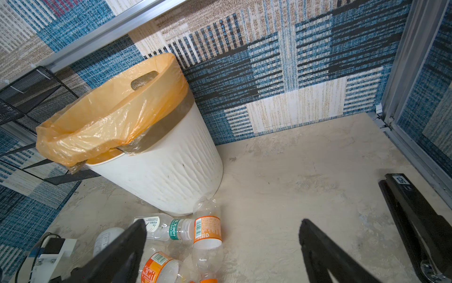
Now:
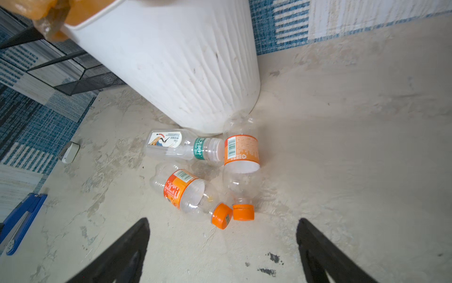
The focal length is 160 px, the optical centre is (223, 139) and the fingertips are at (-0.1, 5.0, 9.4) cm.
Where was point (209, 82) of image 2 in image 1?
[179, 180]
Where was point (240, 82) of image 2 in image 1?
[203, 175]
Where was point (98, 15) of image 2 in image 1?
[107, 161]
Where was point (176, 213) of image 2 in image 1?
out of view
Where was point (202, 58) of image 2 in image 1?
[173, 169]
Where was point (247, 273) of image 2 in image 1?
out of view
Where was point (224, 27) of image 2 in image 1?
[187, 149]
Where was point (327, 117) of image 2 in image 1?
[269, 193]
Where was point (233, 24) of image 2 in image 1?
[193, 146]
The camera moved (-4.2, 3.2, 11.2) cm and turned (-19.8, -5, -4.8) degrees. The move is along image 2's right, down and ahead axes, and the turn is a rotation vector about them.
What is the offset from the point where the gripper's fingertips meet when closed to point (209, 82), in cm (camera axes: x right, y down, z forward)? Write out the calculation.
Same point in image 1: (179, 180)
Lens distortion: small, but non-square pixels can throw off triangulation
Estimated depth ≈ 22.4 cm
Right of the camera ≈ -2.0 cm
Down from the camera ≈ -7.5 cm
From the fingertips = (right, down, depth) − fingertips = (-2.0, -7.5, 22.4) − (-0.1, 5.0, 9.4) = (-1.9, -12.5, 13.0) cm
Between the fingers? no
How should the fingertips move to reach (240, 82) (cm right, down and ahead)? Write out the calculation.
Same point in image 1: (203, 175)
Lens distortion: small, but non-square pixels can throw off triangulation
Estimated depth ≈ 26.1 cm
Right of the camera ≈ 2.8 cm
Down from the camera ≈ -8.7 cm
From the fingertips = (right, down, depth) − fingertips = (2.8, -8.7, 26.1) − (-0.1, 5.0, 9.4) = (2.9, -13.7, 16.7) cm
Between the fingers? no
